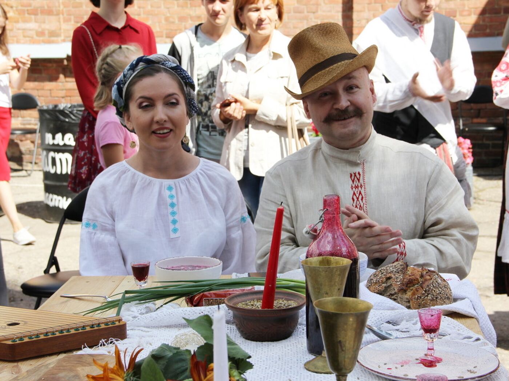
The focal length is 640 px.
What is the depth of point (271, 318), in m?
1.535
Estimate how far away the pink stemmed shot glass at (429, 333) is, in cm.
141.4
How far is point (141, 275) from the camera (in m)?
2.098
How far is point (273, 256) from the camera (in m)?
1.401
